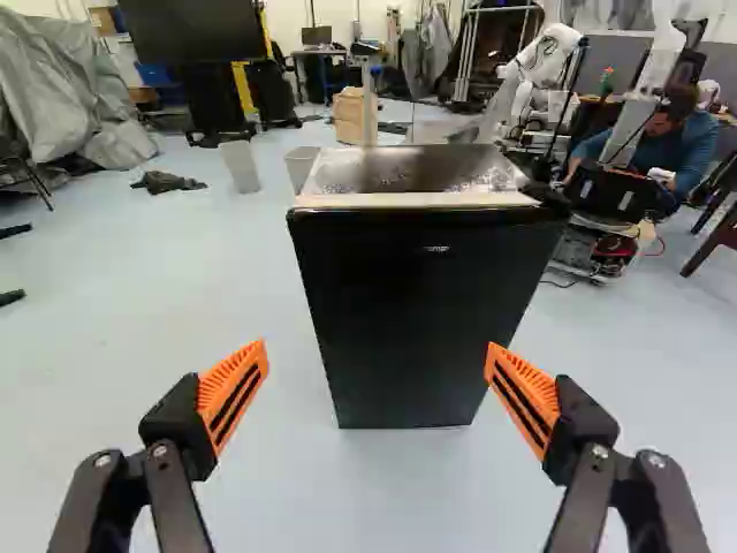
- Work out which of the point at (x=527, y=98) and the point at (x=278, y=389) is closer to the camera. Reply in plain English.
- When the point at (x=527, y=98) and the point at (x=278, y=389) are compared by distance to the camera, the closer is the point at (x=278, y=389).
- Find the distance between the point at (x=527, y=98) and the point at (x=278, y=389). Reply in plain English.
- From the point at (x=527, y=98) to the point at (x=278, y=389) it is 260.9 cm.
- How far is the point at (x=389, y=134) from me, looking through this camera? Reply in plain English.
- In camera coordinates, the point at (x=389, y=134) has a depth of 440.7 cm.
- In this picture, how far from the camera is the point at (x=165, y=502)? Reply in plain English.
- The point at (x=165, y=502) has a depth from the camera of 8.5 cm.
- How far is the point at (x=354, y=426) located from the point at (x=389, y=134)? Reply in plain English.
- Measured in 3D, the distance from the point at (x=354, y=426) to the point at (x=389, y=134) is 456.9 cm.
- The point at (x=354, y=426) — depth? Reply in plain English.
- From where the picture was taken, the point at (x=354, y=426) is about 94.0 cm away.
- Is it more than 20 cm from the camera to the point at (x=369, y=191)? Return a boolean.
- true
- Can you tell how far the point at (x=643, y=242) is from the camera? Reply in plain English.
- The camera depth at the point at (x=643, y=242) is 131.2 cm.
